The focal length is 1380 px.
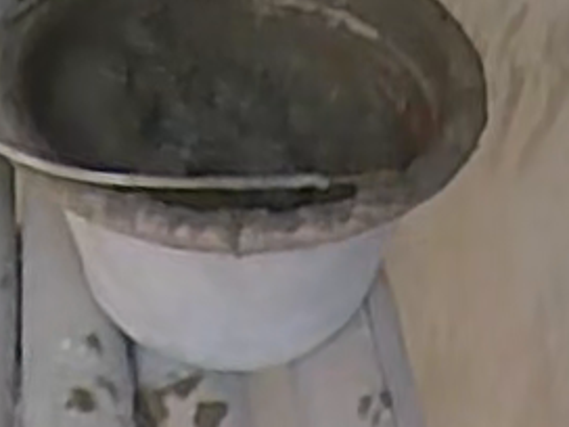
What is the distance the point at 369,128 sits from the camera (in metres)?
0.818

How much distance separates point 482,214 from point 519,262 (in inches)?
4.88

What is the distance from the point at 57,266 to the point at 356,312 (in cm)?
18.0

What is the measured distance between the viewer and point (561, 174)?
1.201 meters

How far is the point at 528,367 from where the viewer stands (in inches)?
49.75

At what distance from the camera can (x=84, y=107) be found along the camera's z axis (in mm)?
752

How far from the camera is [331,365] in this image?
2.598 feet

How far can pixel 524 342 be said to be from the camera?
1274mm

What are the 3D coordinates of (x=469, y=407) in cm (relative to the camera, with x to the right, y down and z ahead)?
(18.9, 19.8, 140.8)

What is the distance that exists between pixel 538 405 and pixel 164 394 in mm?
540

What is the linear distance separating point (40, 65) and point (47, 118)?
0.098ft

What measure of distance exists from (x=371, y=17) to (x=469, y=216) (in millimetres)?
676

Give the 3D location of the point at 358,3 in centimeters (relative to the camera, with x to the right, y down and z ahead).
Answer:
(4.4, -12.3, 82.1)

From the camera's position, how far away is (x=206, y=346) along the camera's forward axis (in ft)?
2.464

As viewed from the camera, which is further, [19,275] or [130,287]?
[19,275]

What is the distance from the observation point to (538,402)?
1.232 m

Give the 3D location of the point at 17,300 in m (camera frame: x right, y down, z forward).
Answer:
(-0.162, 0.053, 0.833)

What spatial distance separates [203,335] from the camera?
0.747m

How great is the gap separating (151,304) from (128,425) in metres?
0.070
